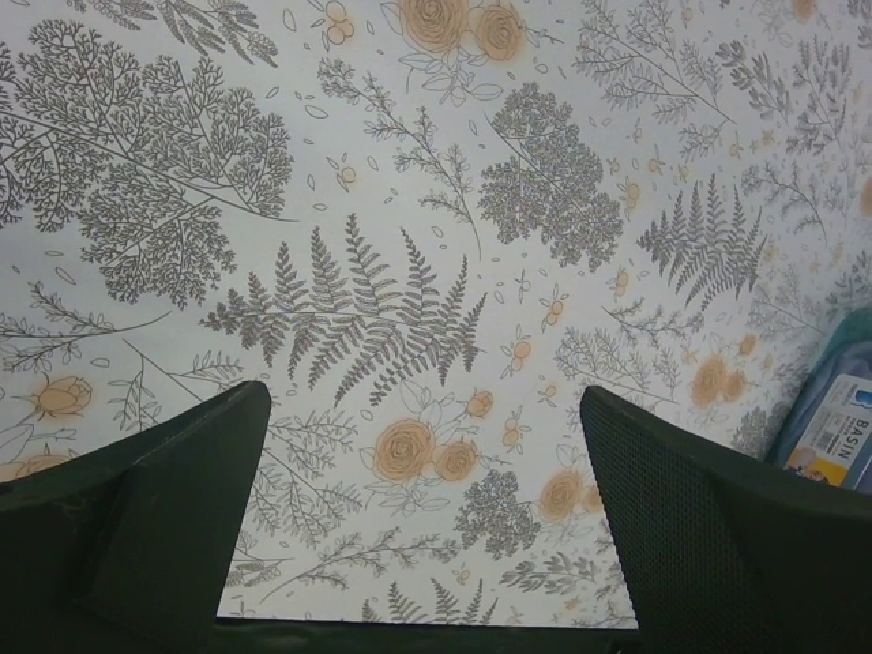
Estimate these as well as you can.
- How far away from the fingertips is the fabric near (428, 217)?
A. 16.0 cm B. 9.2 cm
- A.
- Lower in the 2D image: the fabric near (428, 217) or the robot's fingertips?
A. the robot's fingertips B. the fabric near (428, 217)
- A.
